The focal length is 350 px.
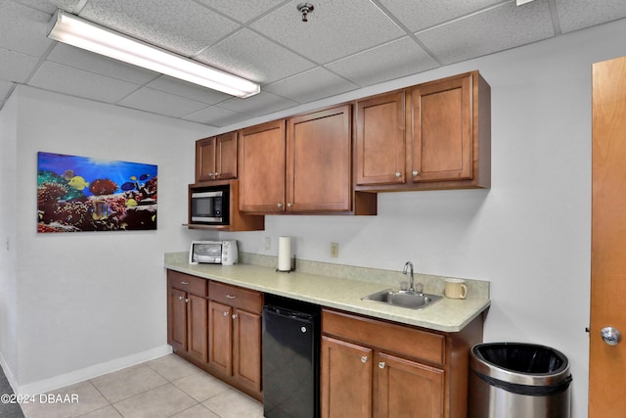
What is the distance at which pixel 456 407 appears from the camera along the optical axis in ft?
5.81

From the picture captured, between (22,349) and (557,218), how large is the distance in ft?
12.9

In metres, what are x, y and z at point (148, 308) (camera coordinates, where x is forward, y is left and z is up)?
(3.49, 1.66, -1.01)

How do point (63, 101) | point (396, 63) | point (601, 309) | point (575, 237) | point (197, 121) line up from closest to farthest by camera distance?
point (601, 309), point (575, 237), point (396, 63), point (63, 101), point (197, 121)

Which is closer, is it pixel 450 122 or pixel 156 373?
pixel 450 122

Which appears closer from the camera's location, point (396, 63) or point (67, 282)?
point (396, 63)

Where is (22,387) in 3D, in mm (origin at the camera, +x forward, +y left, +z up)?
(2732, 2303, -1409)

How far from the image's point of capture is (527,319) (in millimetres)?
2047

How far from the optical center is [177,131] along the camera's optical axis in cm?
374

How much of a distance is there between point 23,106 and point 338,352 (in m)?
3.06

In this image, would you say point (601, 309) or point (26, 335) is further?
point (26, 335)

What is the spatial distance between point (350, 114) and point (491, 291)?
151 cm

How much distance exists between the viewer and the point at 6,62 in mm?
2330

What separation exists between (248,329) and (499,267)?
1.84m

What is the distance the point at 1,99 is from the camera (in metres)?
3.06

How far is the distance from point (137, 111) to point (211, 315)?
2.12 meters

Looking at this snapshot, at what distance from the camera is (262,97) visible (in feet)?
9.95

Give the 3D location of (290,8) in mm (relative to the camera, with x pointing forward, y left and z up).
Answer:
(1722, 110, 1000)

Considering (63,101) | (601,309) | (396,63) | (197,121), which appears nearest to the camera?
(601,309)

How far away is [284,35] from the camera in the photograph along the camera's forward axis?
6.53 ft

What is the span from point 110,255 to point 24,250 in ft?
2.05

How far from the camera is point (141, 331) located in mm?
3430

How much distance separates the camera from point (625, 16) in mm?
1763
